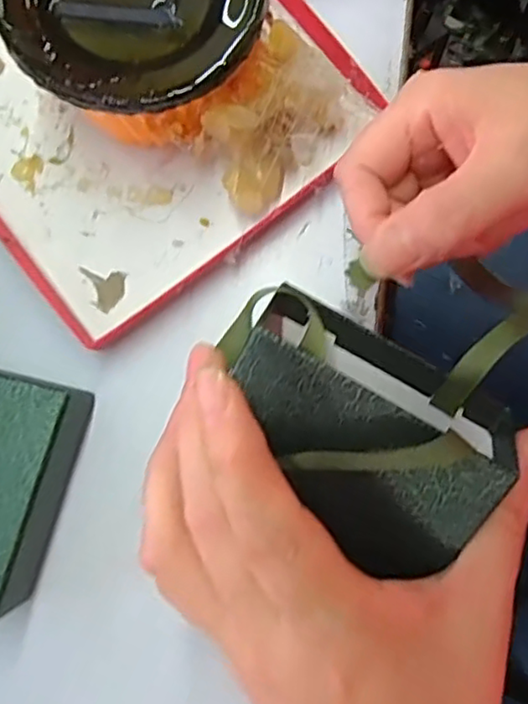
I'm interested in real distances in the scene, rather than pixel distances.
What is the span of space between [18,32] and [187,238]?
12.2 cm

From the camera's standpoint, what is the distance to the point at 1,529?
29.1 cm

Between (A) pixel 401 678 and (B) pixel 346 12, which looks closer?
(A) pixel 401 678

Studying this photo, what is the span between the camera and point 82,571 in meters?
0.329

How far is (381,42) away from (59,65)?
18.2 centimetres

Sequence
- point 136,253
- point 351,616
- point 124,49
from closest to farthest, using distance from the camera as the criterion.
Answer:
point 351,616, point 124,49, point 136,253

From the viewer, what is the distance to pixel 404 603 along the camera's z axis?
0.661 feet

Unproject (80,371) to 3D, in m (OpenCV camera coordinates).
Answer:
(-0.089, 0.006, 0.331)

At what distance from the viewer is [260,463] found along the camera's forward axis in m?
0.179

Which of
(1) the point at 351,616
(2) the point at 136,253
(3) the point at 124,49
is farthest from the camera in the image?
(2) the point at 136,253

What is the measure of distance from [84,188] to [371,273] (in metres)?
0.186

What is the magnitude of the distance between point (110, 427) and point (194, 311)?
0.067 m

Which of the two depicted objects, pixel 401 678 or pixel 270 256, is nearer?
pixel 401 678

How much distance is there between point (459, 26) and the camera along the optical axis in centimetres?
92.4

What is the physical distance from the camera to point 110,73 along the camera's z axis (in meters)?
0.255

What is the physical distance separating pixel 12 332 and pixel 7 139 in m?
0.099

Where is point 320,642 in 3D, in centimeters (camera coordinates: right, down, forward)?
(1.7, 7.6, 19.2)

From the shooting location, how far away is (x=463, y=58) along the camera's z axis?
939 millimetres

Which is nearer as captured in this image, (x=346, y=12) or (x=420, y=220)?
(x=420, y=220)

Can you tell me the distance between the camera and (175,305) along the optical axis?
32.7 centimetres

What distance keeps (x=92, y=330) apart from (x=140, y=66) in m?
0.129

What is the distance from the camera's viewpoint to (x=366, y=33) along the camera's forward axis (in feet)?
1.094

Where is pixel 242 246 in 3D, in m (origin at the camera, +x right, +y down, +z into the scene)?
(-0.010, -0.054, 0.309)
